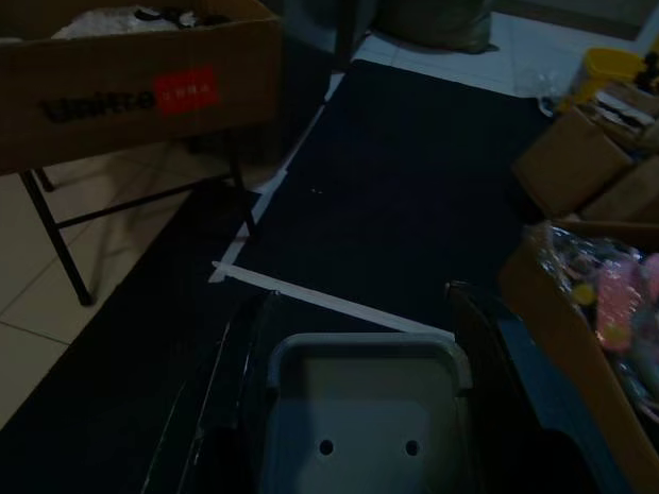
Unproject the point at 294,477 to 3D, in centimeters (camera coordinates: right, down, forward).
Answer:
(-0.7, 4.5, 8.5)

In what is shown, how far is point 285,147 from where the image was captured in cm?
129.7

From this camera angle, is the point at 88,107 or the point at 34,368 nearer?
the point at 88,107

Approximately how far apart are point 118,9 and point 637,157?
113.6cm

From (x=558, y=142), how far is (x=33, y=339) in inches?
51.89

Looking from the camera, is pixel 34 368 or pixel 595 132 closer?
pixel 34 368

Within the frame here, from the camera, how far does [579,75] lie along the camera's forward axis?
149.1cm

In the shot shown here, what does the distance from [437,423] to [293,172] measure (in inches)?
48.72

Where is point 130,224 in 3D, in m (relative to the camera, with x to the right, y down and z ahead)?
(-0.503, -0.056, 1.103)

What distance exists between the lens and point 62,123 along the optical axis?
1.991 feet

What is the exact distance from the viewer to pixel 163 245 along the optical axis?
41.83 inches

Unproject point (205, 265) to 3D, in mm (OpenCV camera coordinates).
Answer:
(-292, 43, 1033)

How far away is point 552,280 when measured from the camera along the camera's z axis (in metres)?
0.71

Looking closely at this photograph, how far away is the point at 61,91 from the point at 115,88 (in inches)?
2.62

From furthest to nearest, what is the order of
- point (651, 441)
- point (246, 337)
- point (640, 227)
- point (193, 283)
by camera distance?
1. point (193, 283)
2. point (640, 227)
3. point (651, 441)
4. point (246, 337)

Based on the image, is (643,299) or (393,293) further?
(393,293)

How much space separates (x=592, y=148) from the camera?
1070 millimetres

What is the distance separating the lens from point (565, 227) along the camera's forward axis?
2.479ft

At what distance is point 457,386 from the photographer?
87 mm

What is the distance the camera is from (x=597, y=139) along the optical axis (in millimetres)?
1063

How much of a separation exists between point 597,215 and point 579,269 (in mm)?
453

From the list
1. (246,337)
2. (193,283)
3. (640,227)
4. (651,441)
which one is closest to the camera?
(246,337)

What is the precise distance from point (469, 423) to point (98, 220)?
1.19 metres
